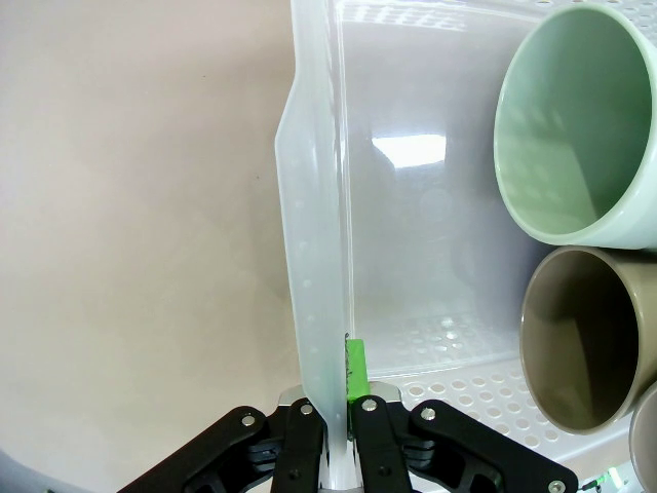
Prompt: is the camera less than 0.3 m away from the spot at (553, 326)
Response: yes

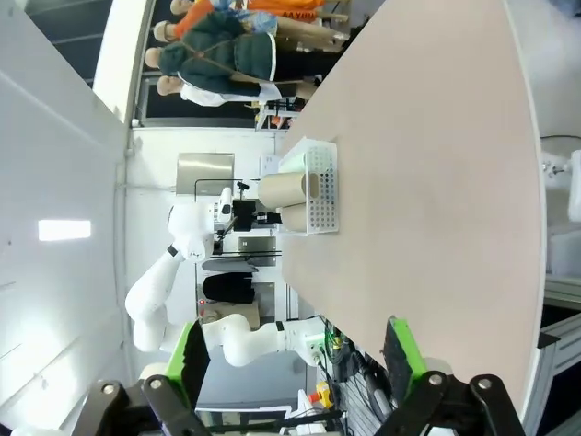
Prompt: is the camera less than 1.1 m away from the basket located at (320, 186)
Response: yes

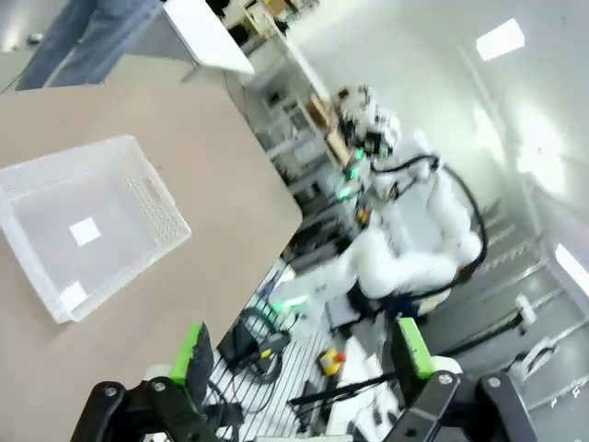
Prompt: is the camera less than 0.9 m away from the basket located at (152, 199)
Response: yes

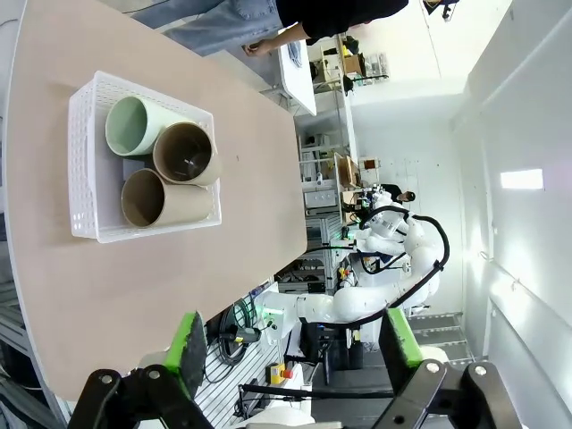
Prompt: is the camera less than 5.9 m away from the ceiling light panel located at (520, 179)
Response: yes

